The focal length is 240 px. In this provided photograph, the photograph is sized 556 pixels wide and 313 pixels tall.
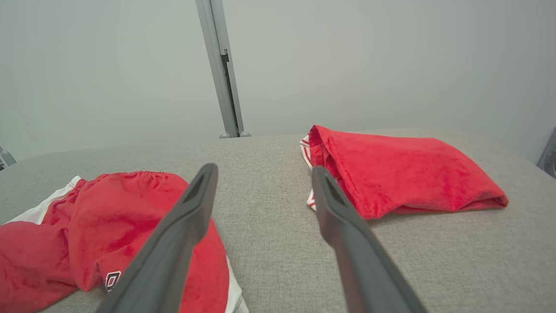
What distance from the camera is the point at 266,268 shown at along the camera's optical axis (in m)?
0.232

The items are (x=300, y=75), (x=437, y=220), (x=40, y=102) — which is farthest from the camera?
(x=40, y=102)

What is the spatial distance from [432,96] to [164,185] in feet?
2.462

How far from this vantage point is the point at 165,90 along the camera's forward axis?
0.747 metres

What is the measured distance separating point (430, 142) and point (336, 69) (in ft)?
1.325

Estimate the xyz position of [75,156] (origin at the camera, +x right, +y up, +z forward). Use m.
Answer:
(-0.455, 0.000, 0.511)

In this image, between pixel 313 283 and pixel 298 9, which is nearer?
pixel 313 283

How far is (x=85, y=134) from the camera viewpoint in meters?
0.855

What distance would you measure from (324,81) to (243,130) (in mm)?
304

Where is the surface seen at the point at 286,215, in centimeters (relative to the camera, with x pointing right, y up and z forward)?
(0.9, -7.0, 28.6)

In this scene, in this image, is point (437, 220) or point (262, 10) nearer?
point (437, 220)

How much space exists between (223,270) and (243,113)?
63.5cm

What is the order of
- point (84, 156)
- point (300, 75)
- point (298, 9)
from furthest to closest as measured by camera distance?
point (300, 75) → point (298, 9) → point (84, 156)

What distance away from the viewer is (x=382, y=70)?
2.237ft

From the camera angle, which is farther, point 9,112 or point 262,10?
point 9,112

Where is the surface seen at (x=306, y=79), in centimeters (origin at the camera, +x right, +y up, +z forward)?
(8.0, 22.5, 70.9)

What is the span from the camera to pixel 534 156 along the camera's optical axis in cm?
78.6

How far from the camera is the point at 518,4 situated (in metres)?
0.577

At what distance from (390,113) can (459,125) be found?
215 millimetres

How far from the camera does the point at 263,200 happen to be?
0.310 metres

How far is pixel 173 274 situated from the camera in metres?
0.062

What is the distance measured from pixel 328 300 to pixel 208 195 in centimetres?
17.4

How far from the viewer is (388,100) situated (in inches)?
28.54
